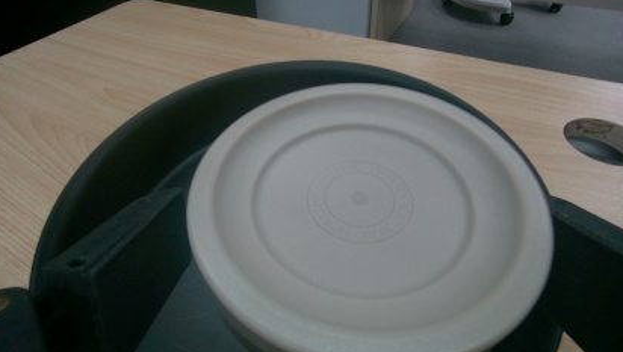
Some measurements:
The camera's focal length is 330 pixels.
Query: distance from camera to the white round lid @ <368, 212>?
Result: 3.0 in
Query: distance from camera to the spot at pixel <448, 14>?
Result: 69.6 in
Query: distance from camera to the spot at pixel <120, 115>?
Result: 10.6 in
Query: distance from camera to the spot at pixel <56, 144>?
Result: 9.7 in
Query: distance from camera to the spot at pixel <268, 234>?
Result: 2.9 in
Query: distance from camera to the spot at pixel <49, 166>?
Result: 9.1 in
